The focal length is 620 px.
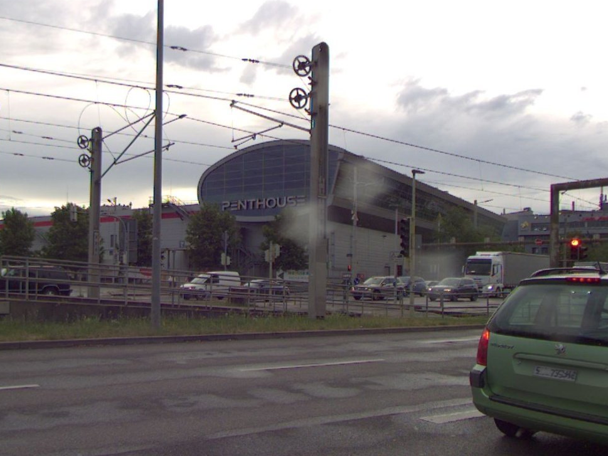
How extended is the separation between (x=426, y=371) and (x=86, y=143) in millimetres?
20662

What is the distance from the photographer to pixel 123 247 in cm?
4239

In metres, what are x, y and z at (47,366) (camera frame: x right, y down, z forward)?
(-3.49, 1.81, 7.92)

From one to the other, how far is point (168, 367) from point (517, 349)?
487 centimetres

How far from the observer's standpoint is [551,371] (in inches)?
201

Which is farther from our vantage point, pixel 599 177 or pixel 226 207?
pixel 226 207

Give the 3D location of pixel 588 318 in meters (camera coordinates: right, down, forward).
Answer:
(2.07, 0.66, 5.03)

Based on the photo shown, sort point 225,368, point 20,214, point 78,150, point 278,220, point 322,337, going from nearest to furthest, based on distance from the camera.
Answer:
point 225,368
point 322,337
point 78,150
point 278,220
point 20,214

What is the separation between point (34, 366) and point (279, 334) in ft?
20.5

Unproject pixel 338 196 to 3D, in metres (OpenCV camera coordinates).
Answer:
(3.87, -3.72, 77.69)

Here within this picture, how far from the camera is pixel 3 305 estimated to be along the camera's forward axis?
12.2 meters

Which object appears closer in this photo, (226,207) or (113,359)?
(113,359)

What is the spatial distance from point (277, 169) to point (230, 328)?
66335 millimetres

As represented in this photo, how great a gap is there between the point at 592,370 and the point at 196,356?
609 cm

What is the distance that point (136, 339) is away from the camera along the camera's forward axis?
11196mm

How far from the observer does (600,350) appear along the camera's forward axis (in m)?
4.89

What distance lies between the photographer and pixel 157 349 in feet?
33.6

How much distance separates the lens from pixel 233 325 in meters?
13.5

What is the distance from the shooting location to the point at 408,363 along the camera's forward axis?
33.3 ft

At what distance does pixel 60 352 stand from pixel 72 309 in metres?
4.08

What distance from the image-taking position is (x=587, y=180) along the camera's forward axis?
27.3 meters

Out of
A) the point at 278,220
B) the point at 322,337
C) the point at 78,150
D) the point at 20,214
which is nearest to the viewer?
the point at 322,337

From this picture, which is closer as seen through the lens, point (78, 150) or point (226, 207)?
point (78, 150)
